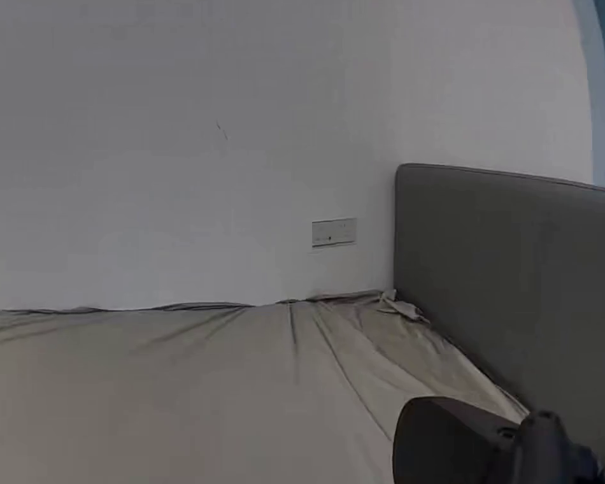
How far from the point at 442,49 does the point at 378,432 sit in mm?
1061

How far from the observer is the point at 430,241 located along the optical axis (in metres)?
1.176

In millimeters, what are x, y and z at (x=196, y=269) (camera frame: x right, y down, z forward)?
(-387, 102, 1293)

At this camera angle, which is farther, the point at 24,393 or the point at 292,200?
the point at 292,200

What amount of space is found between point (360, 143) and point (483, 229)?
59.6 cm

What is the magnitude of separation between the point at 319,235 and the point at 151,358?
0.746 metres

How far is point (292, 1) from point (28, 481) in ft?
5.250

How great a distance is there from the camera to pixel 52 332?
1.020 m

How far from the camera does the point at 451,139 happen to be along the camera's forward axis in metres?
1.083

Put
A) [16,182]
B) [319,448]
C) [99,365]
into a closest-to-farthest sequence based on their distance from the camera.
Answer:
[319,448]
[99,365]
[16,182]

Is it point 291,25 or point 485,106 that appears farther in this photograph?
point 291,25

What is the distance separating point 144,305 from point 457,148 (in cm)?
122.3

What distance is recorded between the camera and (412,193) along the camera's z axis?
1269mm

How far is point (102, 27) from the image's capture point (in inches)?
39.13

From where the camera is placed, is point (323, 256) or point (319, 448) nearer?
point (319, 448)

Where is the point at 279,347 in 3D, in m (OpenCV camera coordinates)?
(-0.060, 0.314, 1.063)

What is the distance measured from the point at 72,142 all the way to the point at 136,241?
436 mm

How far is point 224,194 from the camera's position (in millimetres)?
1254

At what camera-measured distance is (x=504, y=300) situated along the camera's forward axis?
0.840 metres

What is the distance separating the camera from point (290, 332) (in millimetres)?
1153

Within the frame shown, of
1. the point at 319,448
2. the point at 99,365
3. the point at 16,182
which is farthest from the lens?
the point at 16,182

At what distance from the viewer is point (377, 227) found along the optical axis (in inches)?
56.64

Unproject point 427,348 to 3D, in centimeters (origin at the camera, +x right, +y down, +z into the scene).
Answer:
(38.9, 31.1, 105.4)
